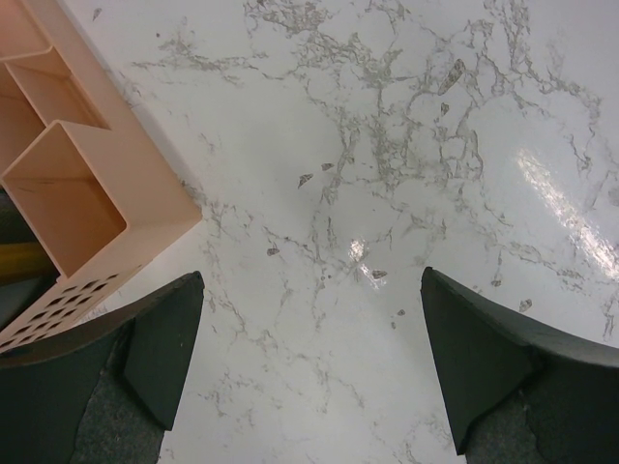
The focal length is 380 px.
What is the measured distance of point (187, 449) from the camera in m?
0.344

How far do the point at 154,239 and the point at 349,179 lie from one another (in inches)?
5.97

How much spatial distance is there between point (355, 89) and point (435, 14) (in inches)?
2.86

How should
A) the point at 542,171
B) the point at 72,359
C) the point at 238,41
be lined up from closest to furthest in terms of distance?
the point at 72,359 → the point at 542,171 → the point at 238,41

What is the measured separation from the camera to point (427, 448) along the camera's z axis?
29.5 centimetres

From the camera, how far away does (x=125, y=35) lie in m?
0.313

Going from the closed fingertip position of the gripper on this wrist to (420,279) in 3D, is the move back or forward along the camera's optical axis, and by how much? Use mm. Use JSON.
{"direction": "forward", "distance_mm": 132}

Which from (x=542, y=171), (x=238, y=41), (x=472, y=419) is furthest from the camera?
(x=238, y=41)

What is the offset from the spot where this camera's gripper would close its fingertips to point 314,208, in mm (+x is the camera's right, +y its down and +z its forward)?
(1, -38, 144)

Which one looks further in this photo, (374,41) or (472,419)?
(374,41)

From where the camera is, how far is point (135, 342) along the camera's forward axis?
93 mm

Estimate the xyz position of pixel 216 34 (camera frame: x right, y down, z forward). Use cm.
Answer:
(-7.8, -15.7, 29.6)

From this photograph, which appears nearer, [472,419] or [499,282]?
[472,419]

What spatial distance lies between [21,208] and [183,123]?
12.9 cm

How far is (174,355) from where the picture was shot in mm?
118

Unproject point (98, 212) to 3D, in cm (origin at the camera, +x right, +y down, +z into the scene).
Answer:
(-17.5, -1.7, 30.4)

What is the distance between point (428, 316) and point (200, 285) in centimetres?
8.7

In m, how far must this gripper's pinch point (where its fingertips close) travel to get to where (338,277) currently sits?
0.148

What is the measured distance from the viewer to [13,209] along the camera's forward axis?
251 millimetres

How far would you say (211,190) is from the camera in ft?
1.020

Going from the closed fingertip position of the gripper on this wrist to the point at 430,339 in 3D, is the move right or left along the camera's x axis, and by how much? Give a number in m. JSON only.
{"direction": "right", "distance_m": 0.044}

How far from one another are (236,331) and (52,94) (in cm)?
23.6

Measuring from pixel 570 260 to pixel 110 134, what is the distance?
0.333m

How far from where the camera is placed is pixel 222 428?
0.333m

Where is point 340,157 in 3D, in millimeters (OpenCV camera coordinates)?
(19, -57, 284)

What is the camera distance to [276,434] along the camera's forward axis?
1.058 ft
